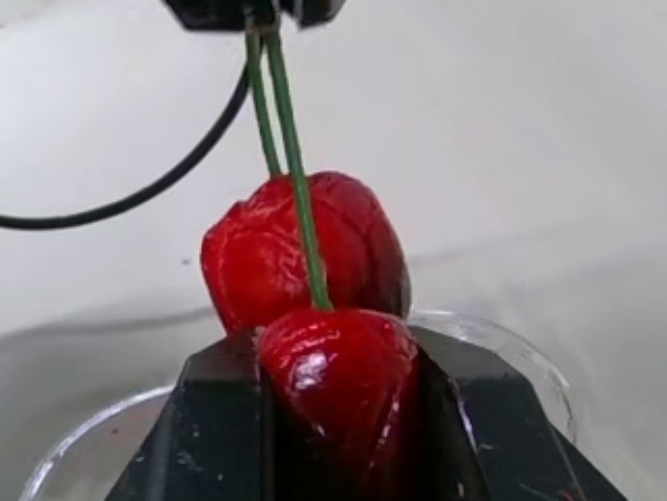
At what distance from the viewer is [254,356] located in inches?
3.23

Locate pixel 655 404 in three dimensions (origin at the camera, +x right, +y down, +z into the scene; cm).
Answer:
(10.7, 5.2, 28.2)

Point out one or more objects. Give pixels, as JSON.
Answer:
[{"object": "stem", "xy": [304, 221]}]

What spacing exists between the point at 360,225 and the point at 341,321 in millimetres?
23

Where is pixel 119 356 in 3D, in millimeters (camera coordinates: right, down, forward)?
(-88, 43, 328)

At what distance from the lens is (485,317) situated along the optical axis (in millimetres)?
320

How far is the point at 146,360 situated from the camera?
0.32 m

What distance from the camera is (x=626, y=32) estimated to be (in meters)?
0.45

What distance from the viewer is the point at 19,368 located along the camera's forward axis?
1.090ft

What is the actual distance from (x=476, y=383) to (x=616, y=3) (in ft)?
1.45

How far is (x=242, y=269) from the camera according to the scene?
0.10m

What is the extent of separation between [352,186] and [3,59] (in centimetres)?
48.9

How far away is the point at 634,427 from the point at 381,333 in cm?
22.3

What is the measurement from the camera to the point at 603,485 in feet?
0.22

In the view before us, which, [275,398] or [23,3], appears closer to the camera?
[275,398]

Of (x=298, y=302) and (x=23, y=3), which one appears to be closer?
(x=298, y=302)

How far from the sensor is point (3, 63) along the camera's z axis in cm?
52.1
